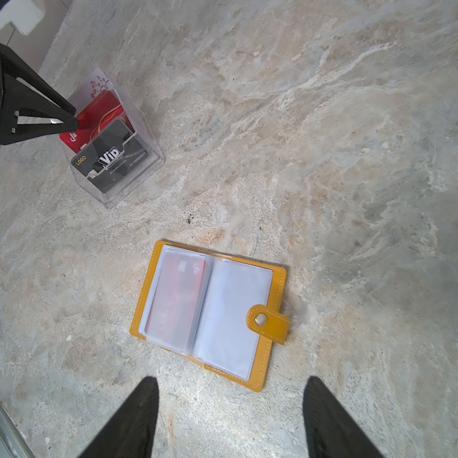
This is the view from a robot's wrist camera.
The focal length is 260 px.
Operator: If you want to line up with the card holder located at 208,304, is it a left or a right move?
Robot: left
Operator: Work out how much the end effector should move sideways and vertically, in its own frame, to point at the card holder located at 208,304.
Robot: 14 mm to the left, 84 mm down
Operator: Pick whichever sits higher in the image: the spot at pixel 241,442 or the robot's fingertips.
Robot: the robot's fingertips
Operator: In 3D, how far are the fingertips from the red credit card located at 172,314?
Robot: 188 mm
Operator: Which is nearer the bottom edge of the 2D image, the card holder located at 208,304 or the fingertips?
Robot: the fingertips
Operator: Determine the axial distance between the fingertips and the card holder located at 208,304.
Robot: 149 mm
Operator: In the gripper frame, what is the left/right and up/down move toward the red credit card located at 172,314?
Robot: 52 mm to the left, 98 mm down
